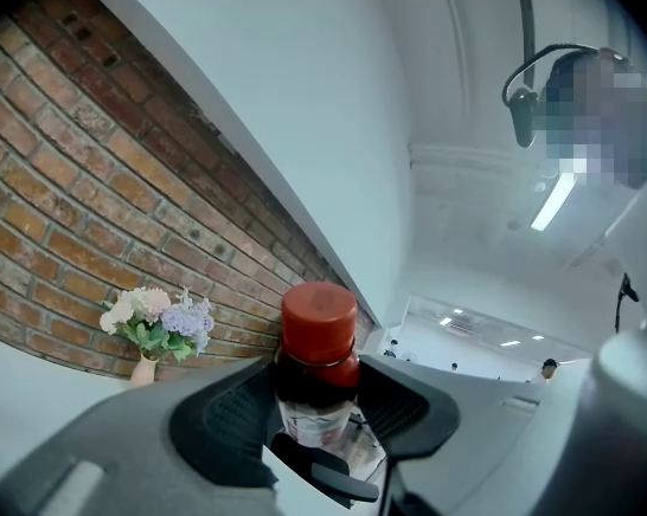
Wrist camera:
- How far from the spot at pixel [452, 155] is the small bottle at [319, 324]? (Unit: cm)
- 186.7 cm
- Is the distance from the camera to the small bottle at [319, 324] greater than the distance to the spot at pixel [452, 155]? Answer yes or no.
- no
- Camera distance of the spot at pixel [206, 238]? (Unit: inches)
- 16.6 in
